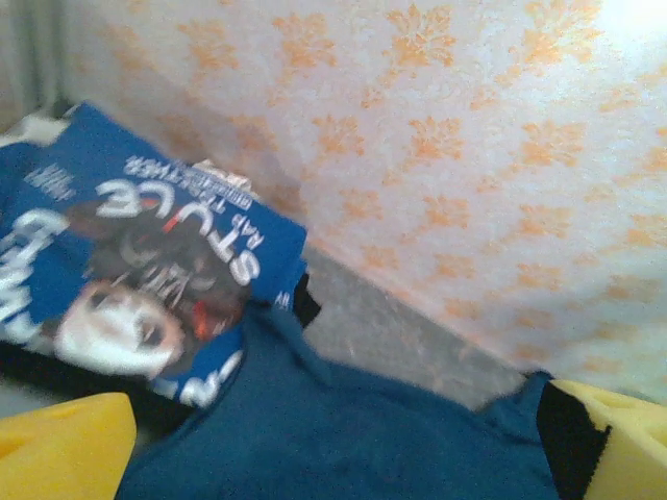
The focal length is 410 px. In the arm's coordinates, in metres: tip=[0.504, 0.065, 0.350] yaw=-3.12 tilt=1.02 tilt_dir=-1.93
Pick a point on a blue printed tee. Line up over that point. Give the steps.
Blue printed tee: pixel (137, 261)
Where the gripper would land: (144, 440)
Offset right in the image ~ -0.035 m
Offset up in the image ~ 0.131 m
Image right, in the arm's axes = (cos(yaw), sin(yaw)) = (cos(-3.12), sin(-3.12)) = (-1.000, -0.022)
Image up, in the arm's axes = (-sin(yaw), cos(yaw)) = (0.022, -1.000)
Move = offset right * image right + offset up * image up = -0.035 * (-1.000, -0.022) + 0.131 * (0.022, -1.000) = (0.038, -0.130) m
New position = tip + move = (0.504, 0.065) + (0.038, -0.130) = (0.542, -0.065) m
Length of the move = sqrt(0.038**2 + (-0.130)**2) = 0.135 m
Lined up to begin with (within 0.02 m)? 0.135 >= 0.02, so no
